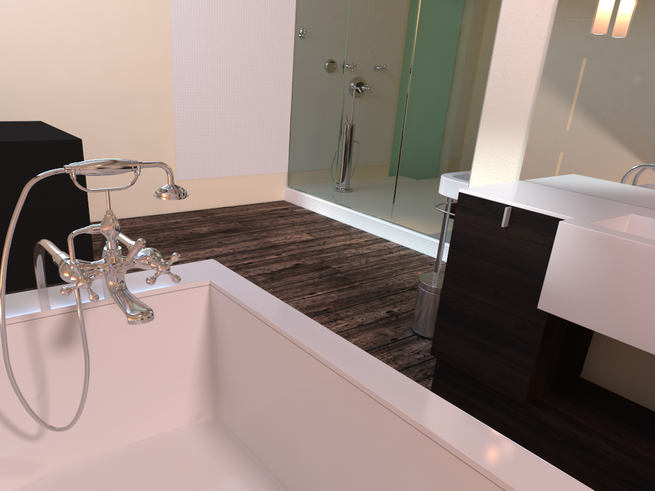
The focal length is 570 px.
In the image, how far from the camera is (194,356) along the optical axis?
153cm

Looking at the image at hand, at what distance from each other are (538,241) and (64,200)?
2.37 m

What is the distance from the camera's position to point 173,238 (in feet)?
12.9

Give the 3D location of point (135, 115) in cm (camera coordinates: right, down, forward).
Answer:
(-140, -111, 412)

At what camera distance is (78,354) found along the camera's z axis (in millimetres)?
1340

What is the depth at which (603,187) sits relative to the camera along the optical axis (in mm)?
1879

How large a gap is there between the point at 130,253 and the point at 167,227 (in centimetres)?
314

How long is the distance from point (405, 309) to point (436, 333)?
3.08 ft

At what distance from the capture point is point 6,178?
274cm

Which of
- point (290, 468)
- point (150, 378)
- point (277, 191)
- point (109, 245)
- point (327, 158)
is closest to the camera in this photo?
point (109, 245)

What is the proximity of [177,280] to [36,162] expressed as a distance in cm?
203

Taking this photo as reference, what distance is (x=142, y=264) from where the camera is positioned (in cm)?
120

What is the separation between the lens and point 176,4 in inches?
160

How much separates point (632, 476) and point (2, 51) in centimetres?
395

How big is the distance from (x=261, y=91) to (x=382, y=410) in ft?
13.4

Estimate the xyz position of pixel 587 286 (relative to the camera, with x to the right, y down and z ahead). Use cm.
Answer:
(70, 5, 152)

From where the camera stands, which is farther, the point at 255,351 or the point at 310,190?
the point at 310,190

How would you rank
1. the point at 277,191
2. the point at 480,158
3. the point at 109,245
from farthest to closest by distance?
1. the point at 277,191
2. the point at 480,158
3. the point at 109,245

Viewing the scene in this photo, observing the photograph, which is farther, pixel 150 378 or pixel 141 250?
pixel 150 378

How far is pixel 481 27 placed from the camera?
334cm

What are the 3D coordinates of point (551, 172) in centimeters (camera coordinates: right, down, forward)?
(80, -34, 201)

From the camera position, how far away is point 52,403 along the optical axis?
52.0 inches

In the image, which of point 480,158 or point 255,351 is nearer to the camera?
point 255,351
